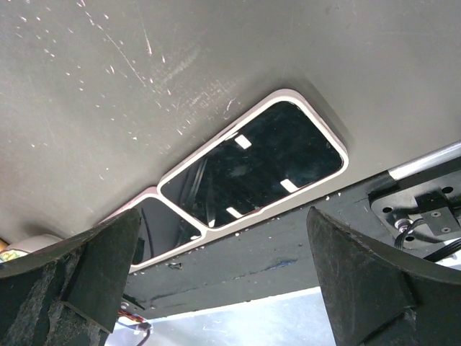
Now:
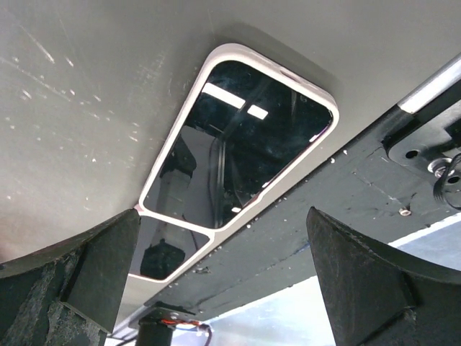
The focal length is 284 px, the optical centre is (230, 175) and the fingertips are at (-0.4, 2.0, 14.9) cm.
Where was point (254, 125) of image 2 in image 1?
[284, 152]
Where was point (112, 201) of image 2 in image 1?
[128, 178]
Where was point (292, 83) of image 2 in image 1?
[325, 132]
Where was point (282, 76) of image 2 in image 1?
[320, 124]
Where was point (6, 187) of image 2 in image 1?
[36, 136]
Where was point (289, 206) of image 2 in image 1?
[278, 226]
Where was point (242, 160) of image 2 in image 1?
[261, 176]
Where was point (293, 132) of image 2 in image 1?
[310, 167]
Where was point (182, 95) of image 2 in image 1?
[238, 113]
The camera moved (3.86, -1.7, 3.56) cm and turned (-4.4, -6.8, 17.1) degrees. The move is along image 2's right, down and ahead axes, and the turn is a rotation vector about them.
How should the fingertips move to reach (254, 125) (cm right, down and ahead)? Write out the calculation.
Match in image 1: (284, 152)
Lens distortion: small
Without the rotation = (284, 152) rotated by (4.4, 6.8, -17.1) degrees = (307, 109)
Disparity in x = 307 - 254 = 53 px
Pixels from centre = 307 - 230 = 77 px
Depth = (focal length · move right - pixels from centre · move ahead) / disparity = (284 · 3.86 - 77 · 3.56) / 53 = (1096.24 - 274.12) / 53 = 822.12 / 53 = 15.5 cm
Right of the camera = (x - centre x) · depth / focal length = (254 - 230) · 15.5 / 284 = 1.3 cm
Down from the camera = (y - centre y) · depth / focal length = (125 - 175) · 15.5 / 284 = -2.7 cm
Offset = (right, down, depth) - fingertips = (1.3, -2.7, 15.5) - (-0.4, 2.0, 14.9) = (1.7, -4.7, 0.6) cm
Between the fingers? no
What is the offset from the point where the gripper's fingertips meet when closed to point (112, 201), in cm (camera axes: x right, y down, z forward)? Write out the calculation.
Match in image 1: (128, 178)
Lens distortion: small
Without the rotation = (128, 178) rotated by (4.4, 6.8, -17.1) degrees = (166, 181)
Disparity in x = 166 - 112 = 54 px
Pixels from centre = 166 - 230 = -64 px
Depth = (focal length · move right - pixels from centre · move ahead) / disparity = (284 · 3.86 - (-64) · 3.56) / 54 = (1096.24 - (-227.84)) / 54 = 1324.08 / 54 = 24.5 cm
Right of the camera ≈ -10.4 cm
Down from the camera ≈ 2.3 cm
Offset = (right, down, depth) - fingertips = (-10.4, 2.3, 24.5) - (-0.4, 2.0, 14.9) = (-10.0, 0.3, 9.6) cm
Between the fingers? no
